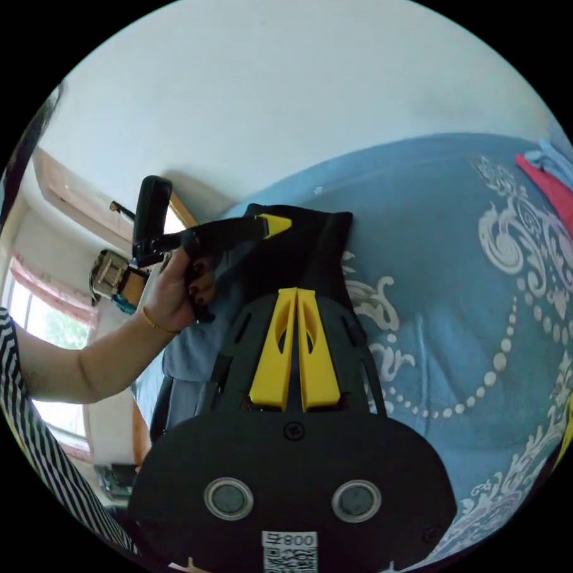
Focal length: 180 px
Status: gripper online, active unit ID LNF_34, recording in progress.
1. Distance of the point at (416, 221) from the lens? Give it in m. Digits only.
0.218
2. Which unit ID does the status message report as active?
LNF_34
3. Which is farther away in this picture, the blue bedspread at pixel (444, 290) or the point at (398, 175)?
point at (398, 175)
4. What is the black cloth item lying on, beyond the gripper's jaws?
The patterned bed cover
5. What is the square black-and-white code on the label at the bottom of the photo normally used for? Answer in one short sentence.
It is scanned to read stored information.
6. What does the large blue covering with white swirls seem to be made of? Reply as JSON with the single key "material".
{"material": "fabric"}
